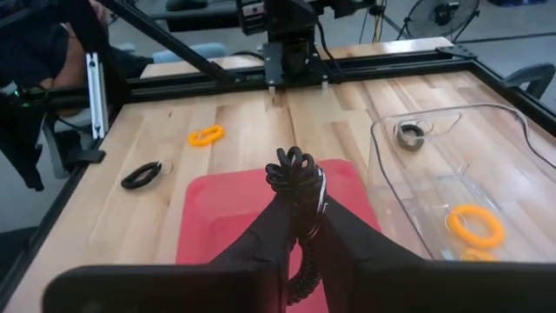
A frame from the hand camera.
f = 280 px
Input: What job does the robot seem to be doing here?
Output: It seems to be picking up or moving small items on the table, such as coiled cables and rings, perhaps to sort them into containers.
Input: How much farther away does the spot at (507, 54) sit than the spot at (295, 174)?
Output: 226.8 centimetres
Input: How far does the spot at (487, 18) lie from the point of view of this shot?
Output: 293.7 centimetres
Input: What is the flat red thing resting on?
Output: It is resting on the light wooden tabletop.
Input: Taking 50 centimetres as the threshold, is the spot at (378, 45) beyond it from the camera? Answer yes or no.
Output: yes
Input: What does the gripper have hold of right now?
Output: A bundled black cable
Input: If I'm looking through this camera, how far away is the spot at (490, 163)?
Output: 38.7 centimetres
